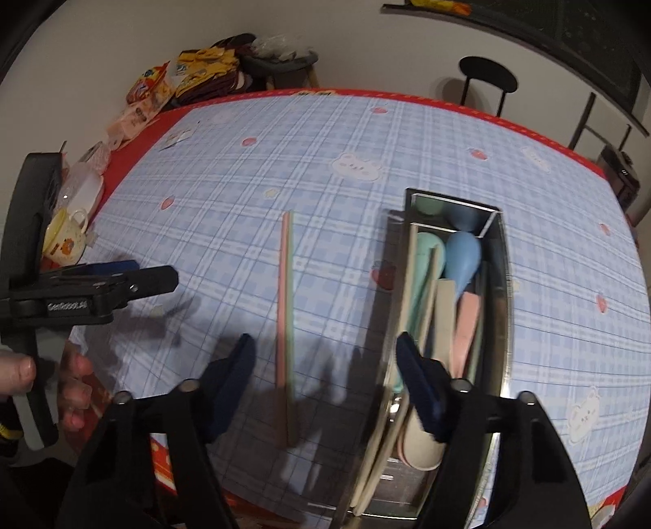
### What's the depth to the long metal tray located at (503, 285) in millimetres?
162

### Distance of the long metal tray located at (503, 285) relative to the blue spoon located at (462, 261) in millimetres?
45

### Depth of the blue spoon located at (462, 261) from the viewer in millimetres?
196

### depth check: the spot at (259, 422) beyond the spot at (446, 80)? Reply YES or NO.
NO

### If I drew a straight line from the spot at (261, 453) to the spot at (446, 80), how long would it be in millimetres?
1336

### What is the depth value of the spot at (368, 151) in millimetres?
304

